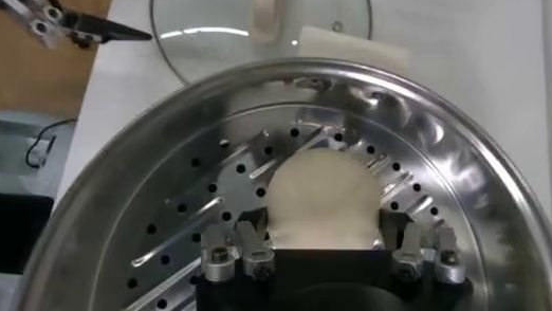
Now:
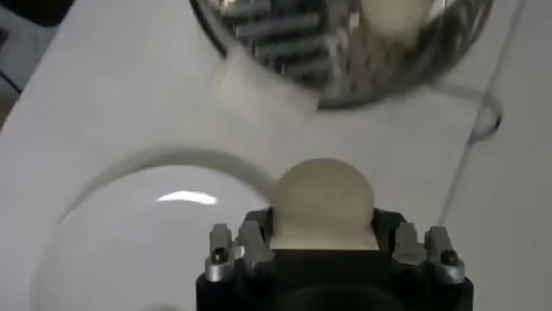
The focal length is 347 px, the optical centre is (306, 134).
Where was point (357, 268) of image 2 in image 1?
on the gripper
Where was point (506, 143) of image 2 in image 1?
out of view
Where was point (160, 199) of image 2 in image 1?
out of view
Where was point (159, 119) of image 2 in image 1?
out of view
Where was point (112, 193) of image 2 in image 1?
out of view
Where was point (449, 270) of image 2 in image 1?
on the gripper
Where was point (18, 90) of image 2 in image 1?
out of view
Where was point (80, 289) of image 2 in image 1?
out of view
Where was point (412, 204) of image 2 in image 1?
out of view
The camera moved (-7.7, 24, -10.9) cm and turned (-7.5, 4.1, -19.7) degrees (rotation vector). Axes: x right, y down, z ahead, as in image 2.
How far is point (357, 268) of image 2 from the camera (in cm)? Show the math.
Match in image 1: it moves with the camera, so can't triangulate
Depth by eye ~ 15.0 cm
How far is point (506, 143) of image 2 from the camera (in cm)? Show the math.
Match in image 1: out of view, so can't triangulate
Depth by eye ~ 59.0 cm
